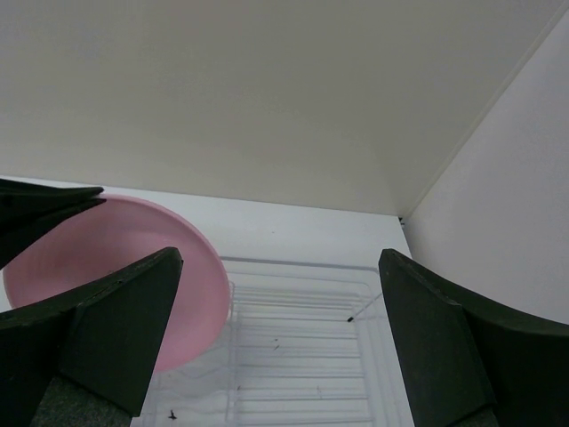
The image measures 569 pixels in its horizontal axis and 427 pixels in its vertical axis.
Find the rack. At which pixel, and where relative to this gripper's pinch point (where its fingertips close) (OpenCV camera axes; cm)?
(302, 356), offset (2.2, 20.1, 37.8)

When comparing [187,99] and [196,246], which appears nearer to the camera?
[196,246]

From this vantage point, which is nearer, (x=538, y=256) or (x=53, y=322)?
(x=53, y=322)

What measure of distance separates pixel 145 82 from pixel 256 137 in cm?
18.7

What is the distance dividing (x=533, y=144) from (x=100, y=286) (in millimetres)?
595

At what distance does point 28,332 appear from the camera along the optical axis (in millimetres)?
68

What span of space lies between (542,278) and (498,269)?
0.249ft

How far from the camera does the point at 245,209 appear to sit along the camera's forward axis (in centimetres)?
69.4

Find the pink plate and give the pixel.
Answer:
[116, 245]

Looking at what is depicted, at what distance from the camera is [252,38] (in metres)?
0.466

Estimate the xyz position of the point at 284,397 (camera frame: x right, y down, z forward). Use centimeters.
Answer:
(-1.0, 26.0, 48.5)

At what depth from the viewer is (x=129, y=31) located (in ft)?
1.464

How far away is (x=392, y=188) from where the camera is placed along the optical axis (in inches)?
27.99

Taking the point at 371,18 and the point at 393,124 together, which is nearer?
the point at 371,18

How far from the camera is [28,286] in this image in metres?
0.295

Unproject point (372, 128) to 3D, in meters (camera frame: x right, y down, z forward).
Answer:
(0.138, -0.141, 0.596)

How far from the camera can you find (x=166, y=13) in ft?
1.421

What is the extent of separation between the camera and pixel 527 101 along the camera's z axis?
1.730ft

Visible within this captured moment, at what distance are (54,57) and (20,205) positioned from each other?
0.349 metres
